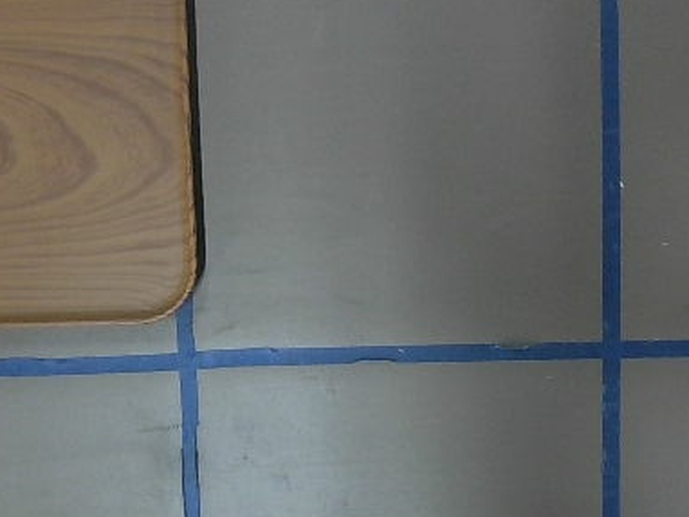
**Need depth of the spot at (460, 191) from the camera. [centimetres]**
47.4cm from the camera.

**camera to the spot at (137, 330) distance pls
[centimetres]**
About 47.9cm.

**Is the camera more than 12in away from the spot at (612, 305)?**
Yes

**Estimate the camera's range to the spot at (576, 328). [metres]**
It's roughly 0.471m from the lens.

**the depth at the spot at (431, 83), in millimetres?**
474mm from the camera.

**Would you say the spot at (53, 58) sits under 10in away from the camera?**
No

